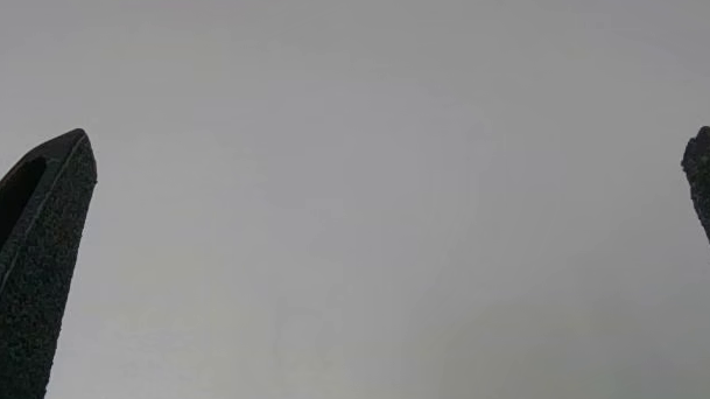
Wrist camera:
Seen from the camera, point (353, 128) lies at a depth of 32.2 centimetres.
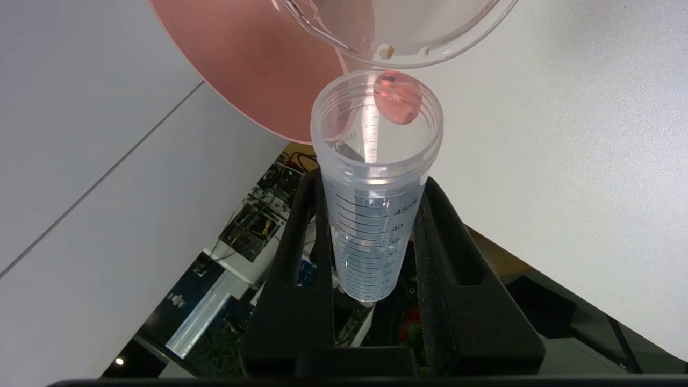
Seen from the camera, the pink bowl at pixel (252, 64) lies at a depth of 26.6 centimetres.
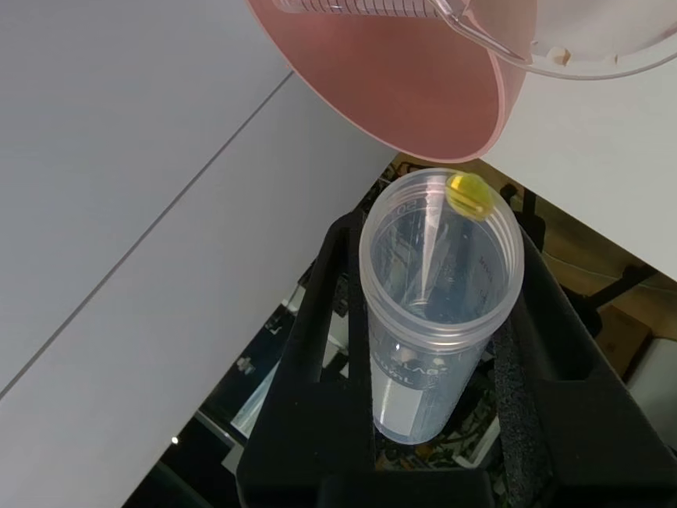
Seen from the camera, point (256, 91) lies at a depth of 42.1 centimetres.
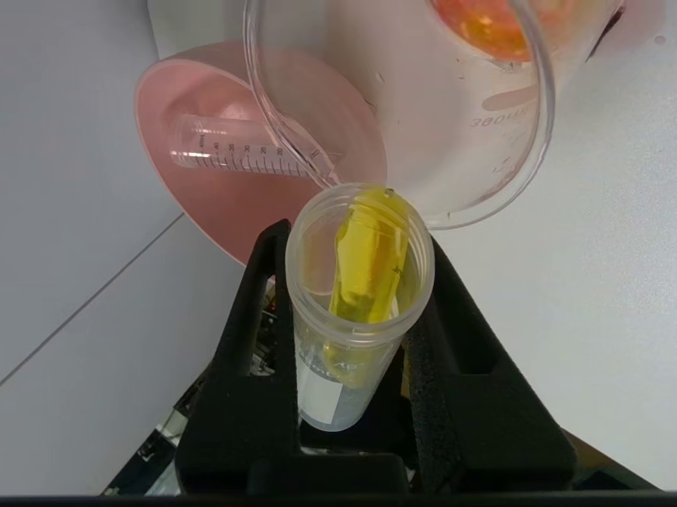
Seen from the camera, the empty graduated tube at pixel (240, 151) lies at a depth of 24.9 centimetres.
